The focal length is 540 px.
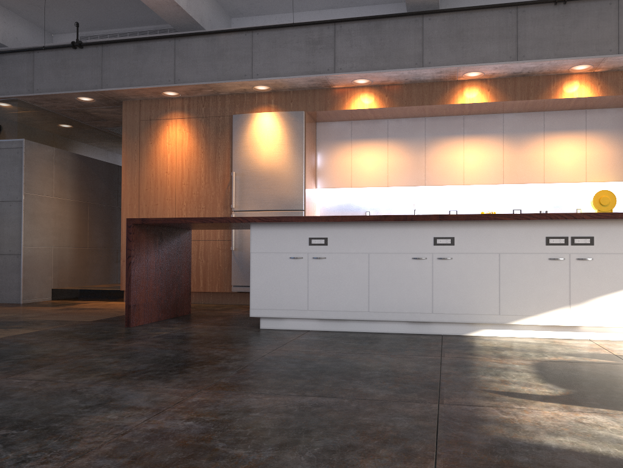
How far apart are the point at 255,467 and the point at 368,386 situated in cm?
108

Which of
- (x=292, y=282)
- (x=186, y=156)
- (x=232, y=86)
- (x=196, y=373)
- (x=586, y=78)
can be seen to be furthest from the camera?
(x=186, y=156)

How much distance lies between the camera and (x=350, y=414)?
2.16 m

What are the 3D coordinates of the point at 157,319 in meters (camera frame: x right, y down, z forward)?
(-1.70, 0.71, 5.17)

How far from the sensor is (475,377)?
2830 mm

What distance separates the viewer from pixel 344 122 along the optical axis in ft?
23.7

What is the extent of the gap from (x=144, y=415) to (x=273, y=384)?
698 millimetres

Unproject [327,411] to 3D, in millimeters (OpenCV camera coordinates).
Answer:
(-27, 677, 2203)

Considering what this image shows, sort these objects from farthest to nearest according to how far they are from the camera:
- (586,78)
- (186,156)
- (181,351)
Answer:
1. (186,156)
2. (586,78)
3. (181,351)

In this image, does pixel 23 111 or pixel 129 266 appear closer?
pixel 129 266

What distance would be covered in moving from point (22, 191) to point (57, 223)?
2.46ft

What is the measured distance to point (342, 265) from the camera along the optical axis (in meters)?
4.48

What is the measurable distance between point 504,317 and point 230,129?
4355mm

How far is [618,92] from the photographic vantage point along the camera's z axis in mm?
6032

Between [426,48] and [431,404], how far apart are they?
470cm

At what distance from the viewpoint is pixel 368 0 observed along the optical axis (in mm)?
7057

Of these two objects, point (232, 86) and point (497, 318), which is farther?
point (232, 86)

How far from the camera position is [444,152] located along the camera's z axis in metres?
6.94

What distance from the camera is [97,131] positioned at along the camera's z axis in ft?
29.0

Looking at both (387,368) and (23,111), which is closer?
(387,368)

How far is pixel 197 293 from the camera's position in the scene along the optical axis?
23.2ft

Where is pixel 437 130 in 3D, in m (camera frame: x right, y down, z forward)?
(1.33, -1.49, 6.97)

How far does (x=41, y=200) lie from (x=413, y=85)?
518 centimetres
